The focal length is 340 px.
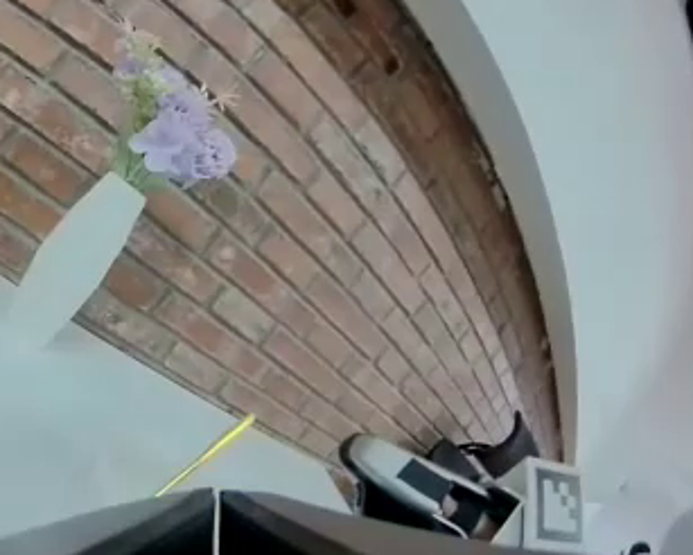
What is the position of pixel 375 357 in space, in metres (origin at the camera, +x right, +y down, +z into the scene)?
(0.066, 0.167, 0.736)

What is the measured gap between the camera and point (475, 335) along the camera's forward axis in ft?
2.983

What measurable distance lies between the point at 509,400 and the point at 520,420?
0.944 ft

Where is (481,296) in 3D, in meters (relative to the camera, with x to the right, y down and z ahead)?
(0.330, 0.041, 0.869)

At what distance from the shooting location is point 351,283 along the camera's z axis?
63.8cm

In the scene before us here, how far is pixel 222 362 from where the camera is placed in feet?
1.773

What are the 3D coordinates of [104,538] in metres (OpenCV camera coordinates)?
(-0.049, 0.059, 0.049)

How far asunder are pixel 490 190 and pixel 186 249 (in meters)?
0.642

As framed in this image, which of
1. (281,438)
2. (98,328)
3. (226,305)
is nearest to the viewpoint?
(98,328)

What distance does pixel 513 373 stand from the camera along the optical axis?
1.117 metres

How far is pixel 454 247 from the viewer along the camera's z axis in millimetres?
760

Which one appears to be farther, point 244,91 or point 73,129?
point 244,91

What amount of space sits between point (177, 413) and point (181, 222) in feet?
0.931

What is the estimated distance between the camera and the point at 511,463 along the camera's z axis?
2.932 ft

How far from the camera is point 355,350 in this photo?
2.292 ft

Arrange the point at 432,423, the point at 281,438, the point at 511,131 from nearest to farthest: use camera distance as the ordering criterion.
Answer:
the point at 511,131
the point at 281,438
the point at 432,423

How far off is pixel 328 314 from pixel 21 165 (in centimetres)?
54.4

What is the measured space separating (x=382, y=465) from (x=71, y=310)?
346 millimetres

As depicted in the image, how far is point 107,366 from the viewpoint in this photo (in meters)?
0.368

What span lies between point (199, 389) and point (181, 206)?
0.317 meters

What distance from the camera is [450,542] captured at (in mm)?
72

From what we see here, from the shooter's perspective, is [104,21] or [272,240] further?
[272,240]

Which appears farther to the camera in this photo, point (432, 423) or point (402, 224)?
point (432, 423)
